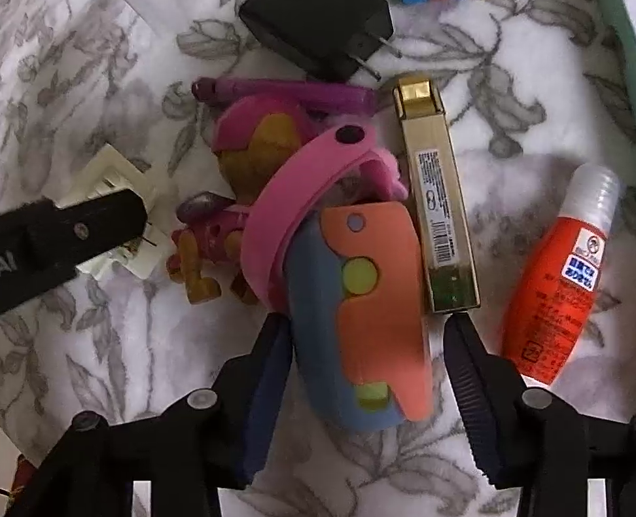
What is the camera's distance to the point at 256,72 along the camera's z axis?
0.553ft

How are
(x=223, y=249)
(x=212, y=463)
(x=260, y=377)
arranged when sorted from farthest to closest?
(x=223, y=249)
(x=260, y=377)
(x=212, y=463)

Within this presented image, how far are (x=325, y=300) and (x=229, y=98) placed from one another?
100 mm

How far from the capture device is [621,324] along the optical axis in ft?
0.36

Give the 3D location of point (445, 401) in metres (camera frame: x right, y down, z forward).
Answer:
(0.043, 0.051, 0.129)

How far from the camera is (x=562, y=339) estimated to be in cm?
10.3

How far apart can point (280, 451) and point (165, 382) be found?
59 mm

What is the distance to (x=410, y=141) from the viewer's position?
0.12 metres

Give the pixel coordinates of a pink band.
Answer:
[300, 189]

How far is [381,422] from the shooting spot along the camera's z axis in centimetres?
11.7

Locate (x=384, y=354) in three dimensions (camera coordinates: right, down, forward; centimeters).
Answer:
(1.8, 2.8, 11.2)

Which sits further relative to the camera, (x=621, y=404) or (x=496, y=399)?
(x=621, y=404)

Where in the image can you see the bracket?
(114, 182)

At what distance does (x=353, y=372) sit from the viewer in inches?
4.42

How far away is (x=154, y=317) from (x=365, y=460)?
0.351 feet

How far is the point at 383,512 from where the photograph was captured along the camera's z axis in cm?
13.0

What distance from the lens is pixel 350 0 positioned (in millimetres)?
130

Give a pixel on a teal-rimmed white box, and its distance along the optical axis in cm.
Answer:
(627, 45), 9.8 cm

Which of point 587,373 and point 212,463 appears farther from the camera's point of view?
point 587,373

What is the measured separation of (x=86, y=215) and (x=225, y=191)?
0.07 meters
